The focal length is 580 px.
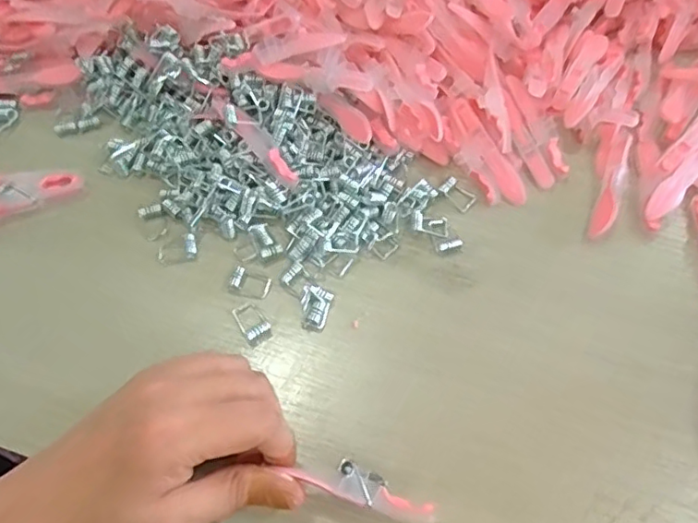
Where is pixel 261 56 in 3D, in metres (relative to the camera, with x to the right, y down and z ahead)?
(-0.054, -0.128, 0.363)

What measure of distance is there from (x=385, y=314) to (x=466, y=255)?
0.202 ft

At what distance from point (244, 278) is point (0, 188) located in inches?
6.07

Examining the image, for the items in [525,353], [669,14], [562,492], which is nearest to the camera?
[562,492]

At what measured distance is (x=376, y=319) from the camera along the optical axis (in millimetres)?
319

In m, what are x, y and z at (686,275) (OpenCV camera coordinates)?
(0.193, 0.008, 0.334)

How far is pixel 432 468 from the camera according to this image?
0.918ft

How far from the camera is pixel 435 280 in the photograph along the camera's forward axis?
33.2 centimetres

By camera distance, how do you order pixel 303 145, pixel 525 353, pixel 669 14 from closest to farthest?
pixel 525 353
pixel 303 145
pixel 669 14

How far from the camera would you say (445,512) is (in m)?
0.270

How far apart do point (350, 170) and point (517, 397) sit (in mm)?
161

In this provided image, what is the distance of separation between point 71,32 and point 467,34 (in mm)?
261

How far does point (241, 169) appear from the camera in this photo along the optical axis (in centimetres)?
35.1

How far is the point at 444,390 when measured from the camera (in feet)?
0.980

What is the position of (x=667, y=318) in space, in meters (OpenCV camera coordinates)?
(0.175, 0.031, 0.321)

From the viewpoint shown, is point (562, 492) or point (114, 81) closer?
point (562, 492)

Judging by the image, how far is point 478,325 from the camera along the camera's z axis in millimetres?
317

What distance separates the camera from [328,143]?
365 mm

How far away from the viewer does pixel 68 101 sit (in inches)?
15.14

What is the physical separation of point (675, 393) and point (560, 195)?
5.15 inches

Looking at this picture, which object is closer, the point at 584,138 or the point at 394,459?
the point at 394,459
